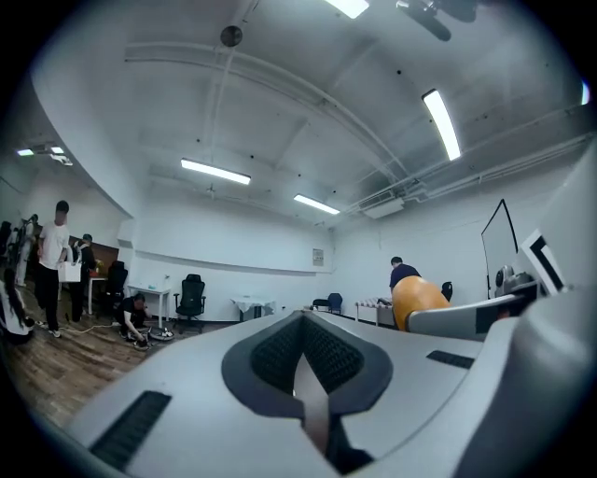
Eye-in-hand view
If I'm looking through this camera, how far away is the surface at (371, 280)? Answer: Approx. 3.81 m
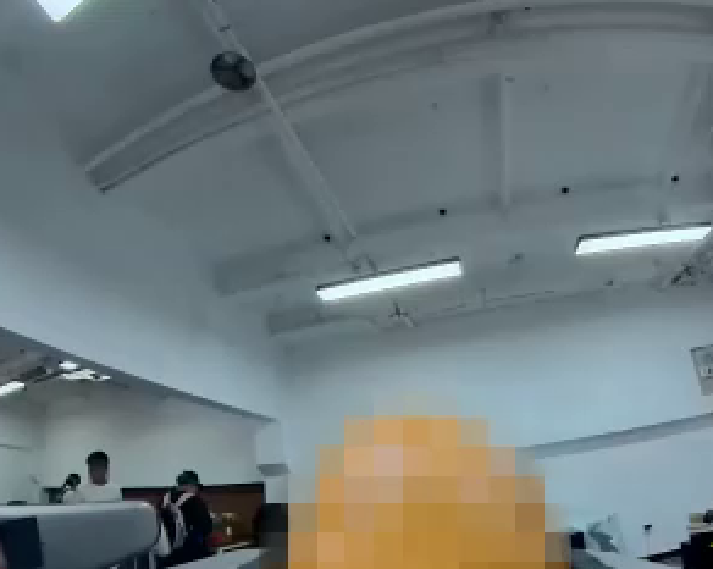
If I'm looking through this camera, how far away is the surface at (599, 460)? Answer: Approx. 3.21 m
